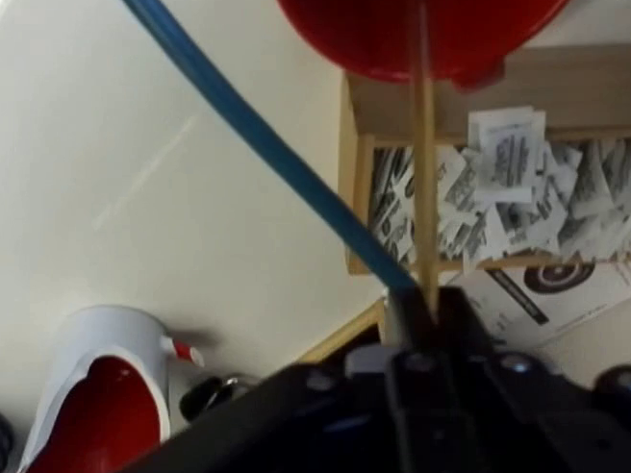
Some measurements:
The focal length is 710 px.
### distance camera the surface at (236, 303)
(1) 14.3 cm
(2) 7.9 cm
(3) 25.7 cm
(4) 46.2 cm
(4) 46.2 cm

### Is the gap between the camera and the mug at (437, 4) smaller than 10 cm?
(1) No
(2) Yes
(1) No

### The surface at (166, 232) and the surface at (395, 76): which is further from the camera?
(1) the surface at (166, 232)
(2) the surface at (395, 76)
(1) the surface at (166, 232)

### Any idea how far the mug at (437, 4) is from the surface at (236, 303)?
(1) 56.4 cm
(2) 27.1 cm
(2) 27.1 cm

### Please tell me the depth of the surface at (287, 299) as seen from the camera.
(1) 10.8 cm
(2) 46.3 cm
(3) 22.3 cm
(2) 46.3 cm

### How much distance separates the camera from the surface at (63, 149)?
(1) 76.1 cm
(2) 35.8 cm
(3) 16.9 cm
(2) 35.8 cm

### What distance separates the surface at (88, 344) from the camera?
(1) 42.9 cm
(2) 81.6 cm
(1) 42.9 cm

